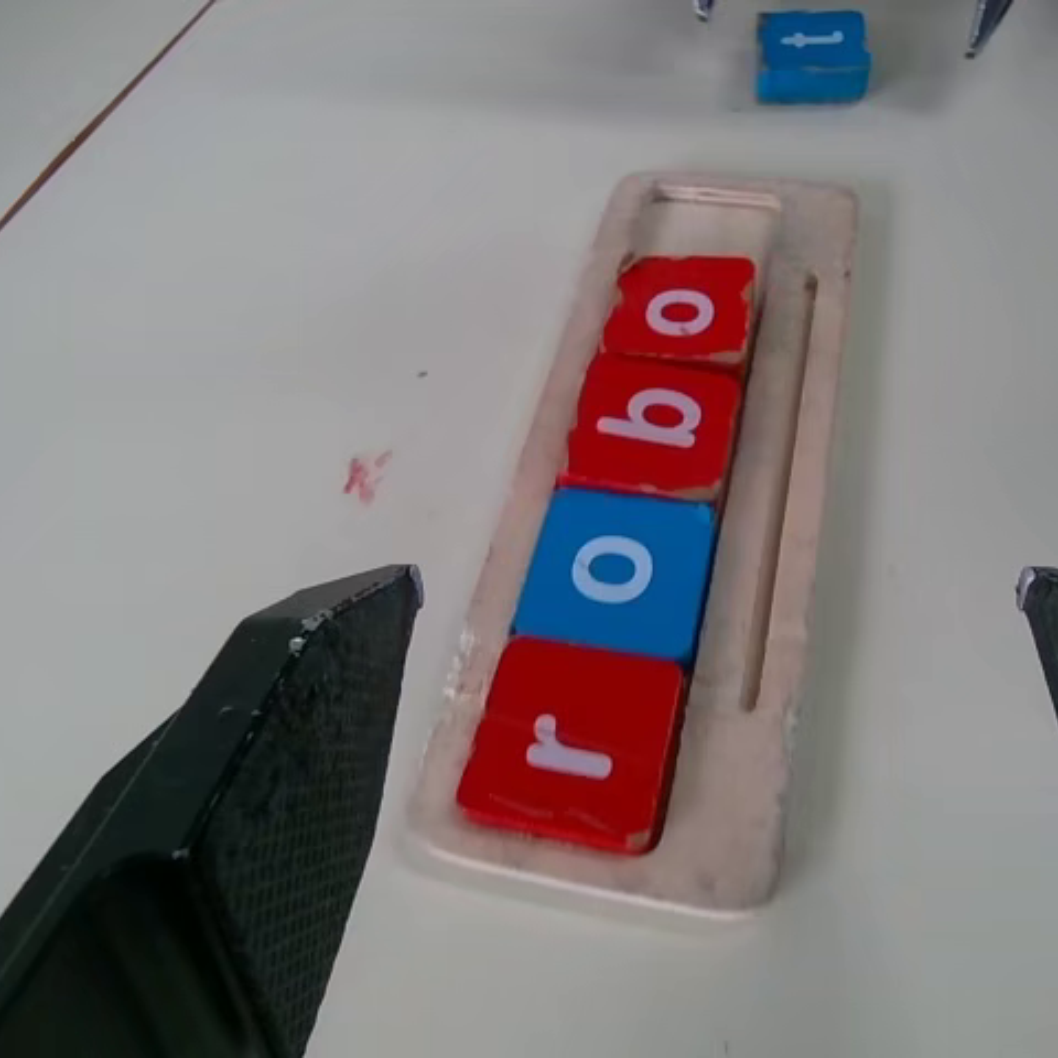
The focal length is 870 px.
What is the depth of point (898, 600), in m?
0.155
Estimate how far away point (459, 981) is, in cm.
12.6
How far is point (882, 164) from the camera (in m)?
0.217
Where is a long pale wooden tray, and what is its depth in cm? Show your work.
Pixel: (796, 552)
Endpoints: (505, 498), (817, 558)
Size in the image = sqrt((817 - 505)^2 + (558 - 498)^2) = 318 px
Real size ≈ 6.0 cm
Depth = focal length * real size / size in the image = 870 * 6.0 / 318 = 16.4 cm
